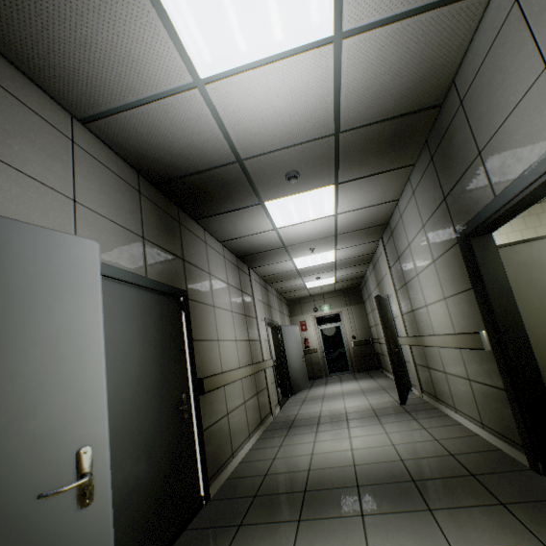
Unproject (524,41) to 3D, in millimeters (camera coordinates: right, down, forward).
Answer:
(1474, -1353, 1859)

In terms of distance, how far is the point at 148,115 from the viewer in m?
2.46

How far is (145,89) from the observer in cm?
224

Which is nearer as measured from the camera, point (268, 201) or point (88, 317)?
point (88, 317)

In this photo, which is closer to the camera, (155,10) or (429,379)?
(155,10)

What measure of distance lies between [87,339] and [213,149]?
217cm

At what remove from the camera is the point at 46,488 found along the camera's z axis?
1.13 m

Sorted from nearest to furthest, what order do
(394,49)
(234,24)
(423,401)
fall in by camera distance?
1. (234,24)
2. (394,49)
3. (423,401)

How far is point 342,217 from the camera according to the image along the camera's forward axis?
5.16m

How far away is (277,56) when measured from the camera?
218 centimetres

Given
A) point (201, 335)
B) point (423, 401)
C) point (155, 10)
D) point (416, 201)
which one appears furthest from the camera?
point (423, 401)

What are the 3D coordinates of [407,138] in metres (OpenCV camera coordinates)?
(1.44, -1.43, 3.35)

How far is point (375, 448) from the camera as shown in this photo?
3680mm

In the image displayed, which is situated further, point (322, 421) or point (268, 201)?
point (322, 421)

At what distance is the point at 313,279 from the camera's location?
9569 millimetres

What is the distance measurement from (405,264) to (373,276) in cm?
348

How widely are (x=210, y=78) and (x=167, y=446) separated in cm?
293

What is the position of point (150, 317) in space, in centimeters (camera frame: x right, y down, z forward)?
(-110, 41, 275)

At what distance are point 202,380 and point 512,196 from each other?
10.7ft

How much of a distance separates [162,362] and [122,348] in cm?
56

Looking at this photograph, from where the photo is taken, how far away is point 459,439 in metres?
3.51

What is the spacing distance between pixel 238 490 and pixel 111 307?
2.35 m

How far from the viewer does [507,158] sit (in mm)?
2200
